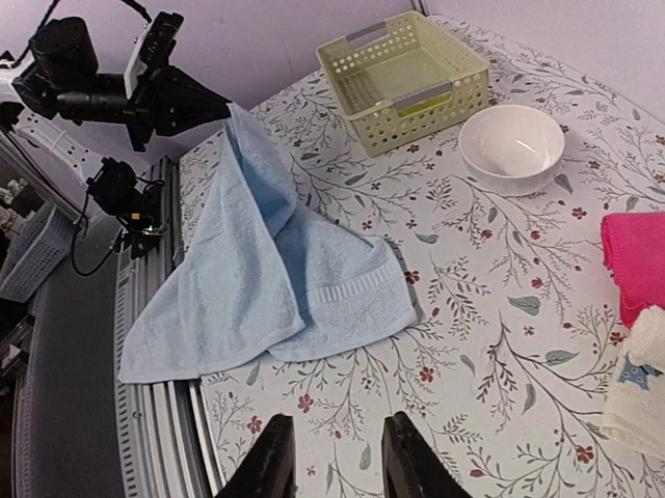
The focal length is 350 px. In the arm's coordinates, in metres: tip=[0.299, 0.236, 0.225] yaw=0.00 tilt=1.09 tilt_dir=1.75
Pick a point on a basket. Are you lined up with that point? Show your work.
Basket: pixel (389, 106)
Going straight down, the gripper lands at: (423, 448)
Error right in the image ≈ 0.026 m (measured in the arm's xy plane; from this camera angle, the point appears left of the landing spot)
Error up in the image ≈ 0.362 m
Image right, in the arm's axes = (cos(yaw), sin(yaw)) = (cos(0.00), sin(0.00)) = (1.000, 0.000)
Image up, in the arm's axes = (-sin(yaw), cos(yaw)) = (0.000, 1.000)
Move = error right × image right + error up × image up = 0.026 × (1.000, 0.000) + 0.362 × (0.000, 1.000) = (0.026, 0.362) m
Target = tip + move = (0.299, 0.236) + (0.026, 0.362) = (0.325, 0.598) m
Length of the move = √(0.026² + 0.362²) = 0.363 m
Lined up (within 0.02 m)? 0.363 ≥ 0.02, so no
